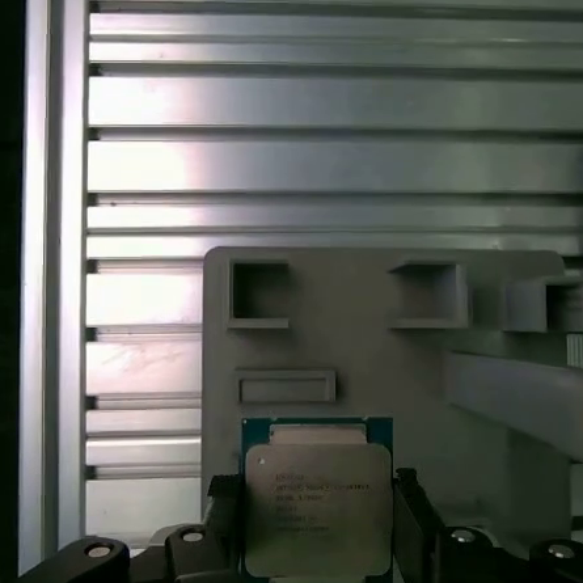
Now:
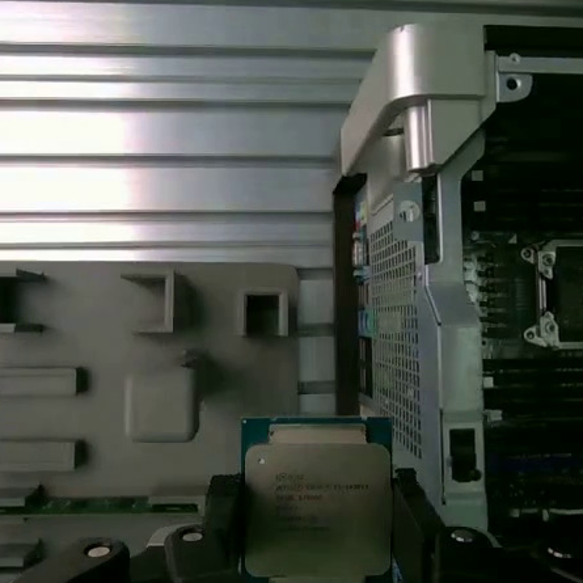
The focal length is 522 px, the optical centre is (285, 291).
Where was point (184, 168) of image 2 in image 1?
[433, 143]
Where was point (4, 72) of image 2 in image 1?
[230, 33]
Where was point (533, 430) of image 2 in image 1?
out of view
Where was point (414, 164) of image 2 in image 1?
out of view
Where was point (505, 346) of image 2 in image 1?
out of view
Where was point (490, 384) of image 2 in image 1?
out of view
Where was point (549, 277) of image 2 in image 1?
out of view
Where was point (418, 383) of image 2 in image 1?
out of view
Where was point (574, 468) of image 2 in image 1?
out of view
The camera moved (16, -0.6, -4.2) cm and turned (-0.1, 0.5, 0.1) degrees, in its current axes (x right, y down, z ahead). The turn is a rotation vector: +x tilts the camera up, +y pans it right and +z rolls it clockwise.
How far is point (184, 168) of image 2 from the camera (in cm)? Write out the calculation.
In image 1: (433, 143)
Lens distortion: small
Corrected for the turn = (433, 143) rotated by (0.1, -0.5, -0.1) degrees = (428, 142)
Parallax in x = 428 - 184 = 244 px
Pixels from centre = 428 - 285 = 143 px
Depth = (focal length * move right - pixels from centre * move ahead) / parallax = (522 * 16 - 143 * (-4.2)) / 244 = (8352 - (-600.6)) / 244 = 8952.6 / 244 = 36.7 cm
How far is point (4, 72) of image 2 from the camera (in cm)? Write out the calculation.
In image 1: (230, 33)
Lens distortion: small
Corrected for the turn = (230, 33) rotated by (0.1, -0.5, -0.1) degrees = (225, 32)
Parallax in x = 225 - 4 = 221 px
Pixels from centre = 225 - 285 = -60 px
Depth = (focal length * move right - pixels from centre * move ahead) / parallax = (522 * 16 - (-60) * (-4.2)) / 221 = (8352 - 252) / 221 = 8100 / 221 = 36.7 cm
